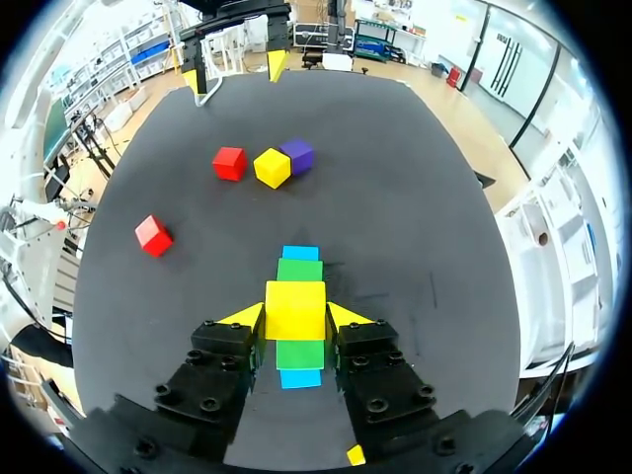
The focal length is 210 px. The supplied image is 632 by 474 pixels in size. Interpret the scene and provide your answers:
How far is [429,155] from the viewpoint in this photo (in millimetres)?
286

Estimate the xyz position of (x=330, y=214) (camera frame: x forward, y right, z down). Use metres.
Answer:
(0.228, 0.031, -0.017)

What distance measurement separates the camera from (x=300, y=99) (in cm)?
34.3

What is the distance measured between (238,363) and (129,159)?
1.360ft

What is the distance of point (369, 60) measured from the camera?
8.567ft

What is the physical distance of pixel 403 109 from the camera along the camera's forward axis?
0.35 m

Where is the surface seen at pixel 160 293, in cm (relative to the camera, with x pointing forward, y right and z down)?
(18.0, -15.4, 6.9)

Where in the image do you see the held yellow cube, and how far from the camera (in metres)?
(295, 307), 0.111 metres

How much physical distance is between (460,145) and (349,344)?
7.955ft

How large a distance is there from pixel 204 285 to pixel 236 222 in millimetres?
77

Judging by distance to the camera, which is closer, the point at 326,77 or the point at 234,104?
the point at 234,104

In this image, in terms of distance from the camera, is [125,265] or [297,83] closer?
[125,265]

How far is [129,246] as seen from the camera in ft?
0.67

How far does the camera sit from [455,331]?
16.6 centimetres

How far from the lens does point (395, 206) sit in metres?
0.24

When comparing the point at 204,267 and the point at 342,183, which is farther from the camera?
the point at 342,183

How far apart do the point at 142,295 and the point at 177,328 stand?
0.06 metres

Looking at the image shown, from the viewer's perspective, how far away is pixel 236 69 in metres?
2.06
